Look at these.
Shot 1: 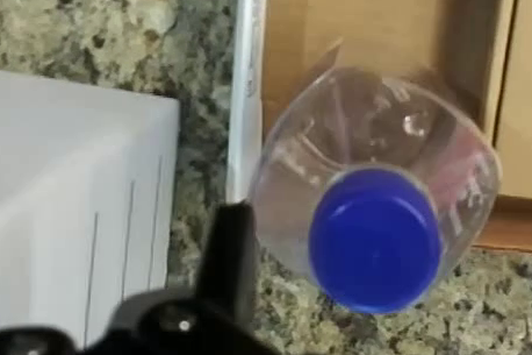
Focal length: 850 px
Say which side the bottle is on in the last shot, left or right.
right
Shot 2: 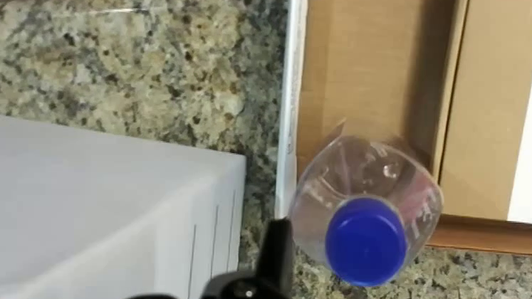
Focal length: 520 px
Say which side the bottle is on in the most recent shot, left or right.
right
